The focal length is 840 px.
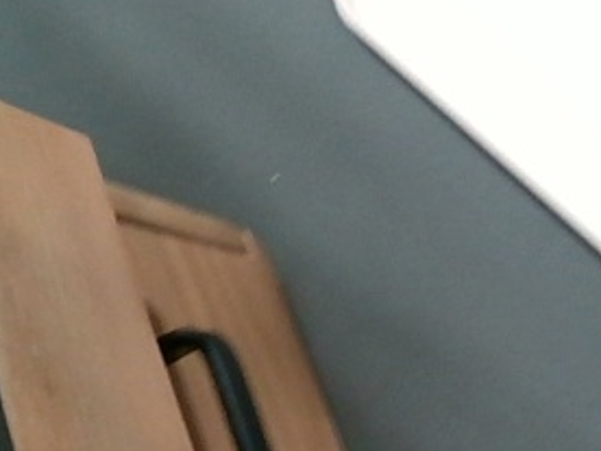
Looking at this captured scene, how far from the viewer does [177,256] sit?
35.0 cm

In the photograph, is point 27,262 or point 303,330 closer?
point 27,262

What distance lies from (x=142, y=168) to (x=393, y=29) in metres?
0.16

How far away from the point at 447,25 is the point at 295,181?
105mm

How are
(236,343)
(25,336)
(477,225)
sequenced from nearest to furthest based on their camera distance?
(25,336), (236,343), (477,225)

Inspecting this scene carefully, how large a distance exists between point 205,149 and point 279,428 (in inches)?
6.80

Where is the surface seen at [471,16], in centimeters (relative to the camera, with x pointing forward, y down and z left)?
(39.8, -9.6, -7.9)

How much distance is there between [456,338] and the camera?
376 millimetres

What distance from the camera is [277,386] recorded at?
0.37m

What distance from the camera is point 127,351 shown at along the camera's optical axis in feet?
0.82

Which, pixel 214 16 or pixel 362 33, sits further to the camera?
pixel 214 16

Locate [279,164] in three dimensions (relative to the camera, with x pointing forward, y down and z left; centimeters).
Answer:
(43.6, -3.0, 1.0)

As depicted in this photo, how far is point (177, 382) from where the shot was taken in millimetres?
289

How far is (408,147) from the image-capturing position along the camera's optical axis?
15.90 inches

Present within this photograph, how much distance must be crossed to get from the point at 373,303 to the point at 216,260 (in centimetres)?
7.8

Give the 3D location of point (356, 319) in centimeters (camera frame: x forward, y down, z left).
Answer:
(40.2, 4.5, -2.7)

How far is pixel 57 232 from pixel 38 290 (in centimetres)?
2.6

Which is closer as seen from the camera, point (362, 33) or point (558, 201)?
point (558, 201)

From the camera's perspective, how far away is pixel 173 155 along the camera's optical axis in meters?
0.47

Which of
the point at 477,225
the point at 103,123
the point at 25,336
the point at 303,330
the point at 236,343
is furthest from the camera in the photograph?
the point at 103,123

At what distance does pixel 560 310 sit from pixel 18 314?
23.1cm

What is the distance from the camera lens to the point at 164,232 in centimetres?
35.1

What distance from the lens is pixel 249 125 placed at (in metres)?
0.45
